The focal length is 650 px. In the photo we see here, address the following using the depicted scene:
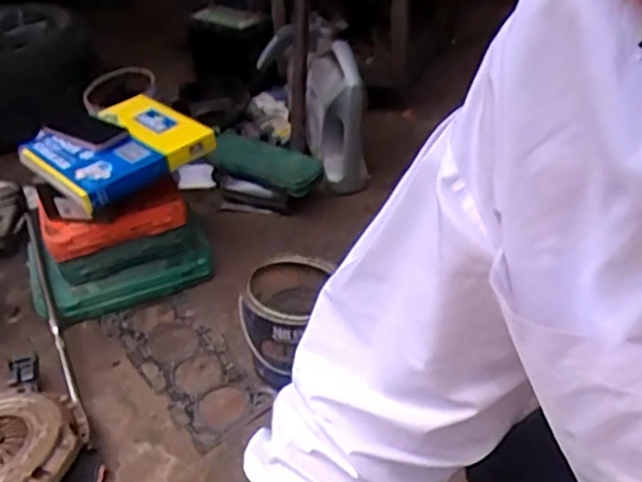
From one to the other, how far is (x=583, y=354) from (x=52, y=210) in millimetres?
1002

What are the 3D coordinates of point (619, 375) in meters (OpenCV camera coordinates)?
(0.113, 0.051, 0.249)

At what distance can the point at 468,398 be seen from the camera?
1.146ft

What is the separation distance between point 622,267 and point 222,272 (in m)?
0.967

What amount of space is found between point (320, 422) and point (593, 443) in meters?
0.160

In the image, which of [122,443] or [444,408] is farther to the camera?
[122,443]

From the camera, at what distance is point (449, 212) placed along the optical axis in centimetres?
31.0

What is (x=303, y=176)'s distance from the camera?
1.278 m

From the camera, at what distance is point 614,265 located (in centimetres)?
23.6

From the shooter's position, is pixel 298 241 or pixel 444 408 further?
pixel 298 241

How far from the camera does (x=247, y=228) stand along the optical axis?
1.230 m

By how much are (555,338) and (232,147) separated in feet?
3.782

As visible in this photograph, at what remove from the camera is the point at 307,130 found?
1442mm

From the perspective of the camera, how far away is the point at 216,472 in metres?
0.857

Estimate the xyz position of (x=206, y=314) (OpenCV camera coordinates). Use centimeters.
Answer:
(-19.4, 12.4, 108.6)

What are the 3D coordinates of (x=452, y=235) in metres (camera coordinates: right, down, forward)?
(0.063, -0.003, 0.312)

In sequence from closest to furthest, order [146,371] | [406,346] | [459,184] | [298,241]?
[459,184] < [406,346] < [146,371] < [298,241]

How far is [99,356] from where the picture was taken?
1000 millimetres

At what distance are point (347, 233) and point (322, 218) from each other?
0.188 feet

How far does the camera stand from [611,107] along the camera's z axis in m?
0.225

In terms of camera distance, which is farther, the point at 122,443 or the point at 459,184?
the point at 122,443

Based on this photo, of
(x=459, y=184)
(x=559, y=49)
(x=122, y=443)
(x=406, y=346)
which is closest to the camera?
(x=559, y=49)

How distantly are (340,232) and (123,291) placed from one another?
16.84 inches
